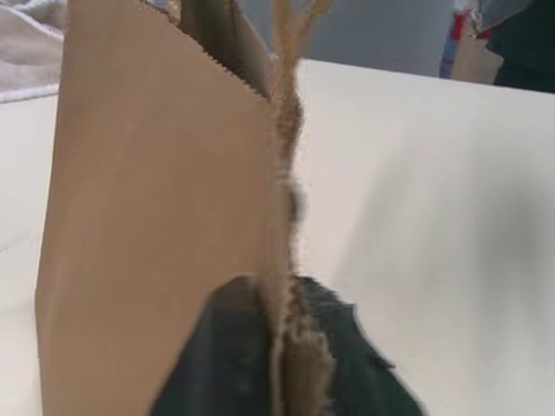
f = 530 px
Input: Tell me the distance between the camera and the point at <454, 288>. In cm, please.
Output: 28.7
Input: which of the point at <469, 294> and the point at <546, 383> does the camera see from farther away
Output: point at <469, 294>
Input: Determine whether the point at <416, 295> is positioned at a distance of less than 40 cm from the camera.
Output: yes
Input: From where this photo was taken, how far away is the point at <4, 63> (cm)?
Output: 51.0
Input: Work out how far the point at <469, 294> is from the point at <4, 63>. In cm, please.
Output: 47.0
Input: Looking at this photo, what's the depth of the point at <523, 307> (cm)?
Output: 27.9
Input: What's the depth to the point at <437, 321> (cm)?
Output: 26.2
